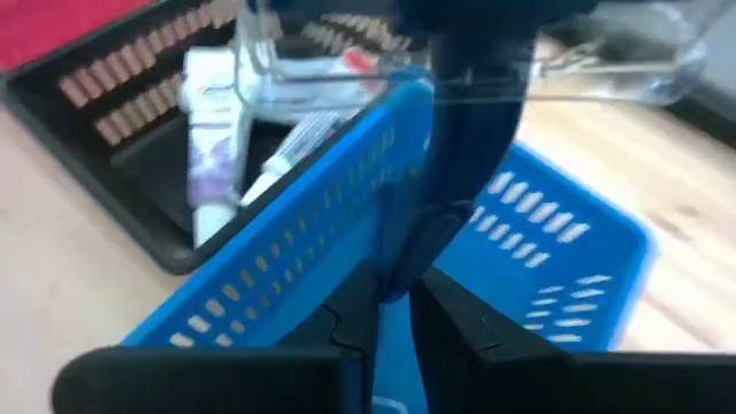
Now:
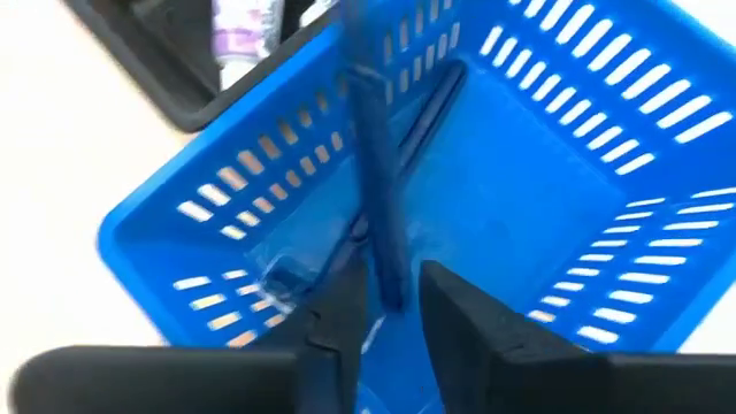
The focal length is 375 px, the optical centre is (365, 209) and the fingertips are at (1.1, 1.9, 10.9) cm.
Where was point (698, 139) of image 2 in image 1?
[575, 240]
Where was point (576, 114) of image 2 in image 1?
[488, 224]
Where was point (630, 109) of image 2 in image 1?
[523, 220]
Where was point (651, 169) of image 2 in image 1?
[550, 262]
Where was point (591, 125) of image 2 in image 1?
[500, 232]
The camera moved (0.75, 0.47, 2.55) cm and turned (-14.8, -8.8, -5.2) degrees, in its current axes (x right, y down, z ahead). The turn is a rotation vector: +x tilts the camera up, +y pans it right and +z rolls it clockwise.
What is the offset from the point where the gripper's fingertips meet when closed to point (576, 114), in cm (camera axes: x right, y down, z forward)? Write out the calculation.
Same point in image 1: (488, 224)
Lens distortion: small
With the camera's turn undone = (488, 224) rotated by (14.8, 8.8, 5.2) degrees = (562, 139)
Shift in y = 139 - 114 = 25 px
Pixels from centre = 139 - 209 = -70 px
Depth = (focal length * move down - pixels from centre * move ahead) / shift = (375 * 0.47 - (-70) * 2.55) / 25 = (176.25 - (-178.5)) / 25 = 354.75 / 25 = 14.2 cm
Right of the camera = (x - centre x) * depth / focal length = (576 - 365) * 14.2 / 375 = 8.0 cm
Down from the camera = (y - centre y) * depth / focal length = (114 - 209) * 14.2 / 375 = -3.6 cm
From the fingertips = (right, down, depth) - fingertips = (8.0, -3.6, 14.2) - (1.1, 1.9, 10.9) = (6.9, -5.5, 3.3) cm
Between the fingers? no
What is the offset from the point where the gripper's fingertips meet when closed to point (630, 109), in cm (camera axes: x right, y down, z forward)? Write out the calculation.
Same point in image 1: (523, 220)
Lens distortion: small
With the camera's turn undone = (523, 220) rotated by (14.8, 8.8, 5.2) degrees = (604, 137)
Shift in y = 137 - 109 = 28 px
Pixels from centre = 137 - 209 = -72 px
Depth = (focal length * move down - pixels from centre * move ahead) / shift = (375 * 0.47 - (-72) * 2.55) / 28 = (176.25 - (-183.6)) / 28 = 359.85 / 28 = 12.9 cm
Right of the camera: about 9.3 cm
Down from the camera: about -3.5 cm
From the fingertips = (right, down, depth) - fingertips = (9.3, -3.5, 12.9) - (1.1, 1.9, 10.9) = (8.2, -5.4, 2.0) cm
Between the fingers? no
